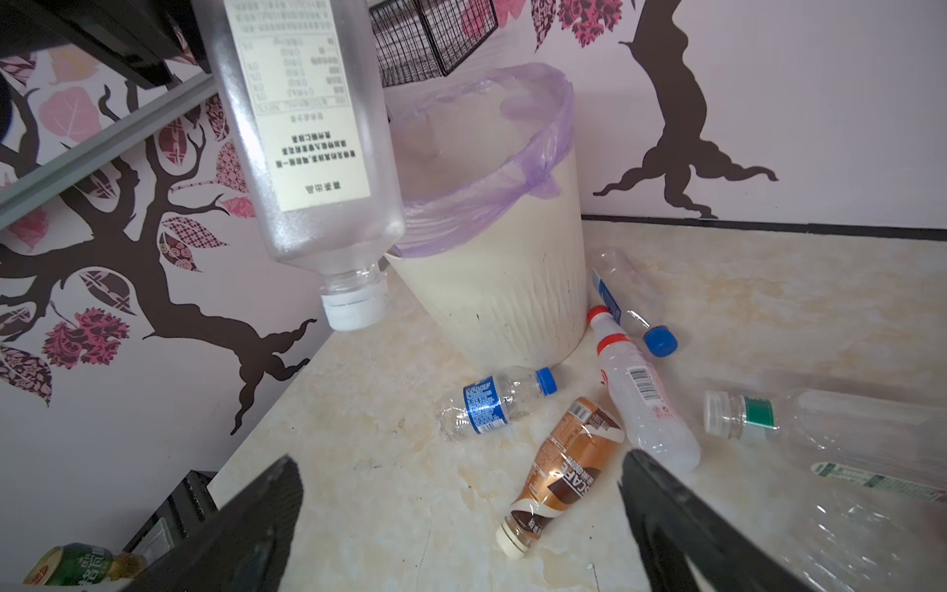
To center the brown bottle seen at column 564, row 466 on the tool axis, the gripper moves 11 cm right and 21 cm down.
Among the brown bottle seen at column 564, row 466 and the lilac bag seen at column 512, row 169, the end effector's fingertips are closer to the lilac bag.
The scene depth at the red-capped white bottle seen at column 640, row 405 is 34 cm.
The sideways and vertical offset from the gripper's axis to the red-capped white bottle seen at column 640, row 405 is 19 cm right and 17 cm down.
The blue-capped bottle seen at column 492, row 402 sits 40 cm from the camera.
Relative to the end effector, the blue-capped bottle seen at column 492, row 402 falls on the right.
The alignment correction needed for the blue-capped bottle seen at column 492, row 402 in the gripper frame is 4 cm right and 22 cm down.
